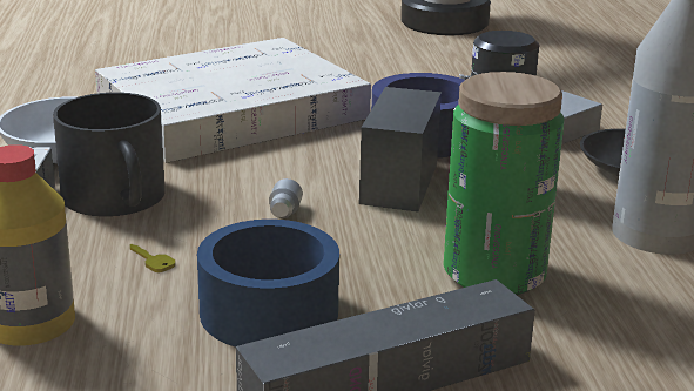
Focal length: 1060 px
- Is pixel (81, 137) nearer to the camera than the bottle at (21, 251), or the other way round?
= bottle at (21, 251)
- How far back from the lens is pixel (201, 71)? Report lengths in m. Digits only.
= 1.077
- How far off is the box at (241, 95) from whoever took this picture? Report lengths in m. Digits only.
= 1.014
- Any idea how far pixel (81, 137) is from the plug at (285, 197)? Report lengths in m. Digits only.
= 0.171
- Which is closer to where the photo was taken from, pixel (621, 188) or pixel (342, 82)?
= pixel (621, 188)
- Which one is more distant from the lens: pixel (450, 119) or pixel (467, 140)?
= pixel (450, 119)
- Does the plug at (285, 197) lie beyond 0.4 m of the camera? Reply YES or NO.
= YES.
- Please estimate how far the box at (241, 95) lies from pixel (370, 167). Report lengths in m. Digits only.
= 0.199
